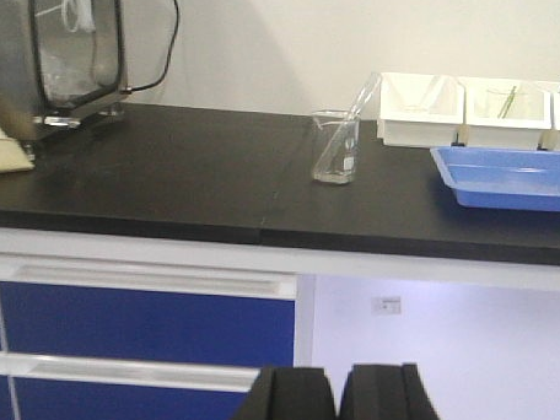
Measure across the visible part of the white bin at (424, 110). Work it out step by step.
Actual size ≈ 15.1 cm
Edge pixels: (380, 108), (462, 112)
Size in pixels = √((462 - 380)² + (112 - 108)²) = 82 px
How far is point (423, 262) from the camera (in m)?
0.734
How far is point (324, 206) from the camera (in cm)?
80.9
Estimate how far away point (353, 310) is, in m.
1.169
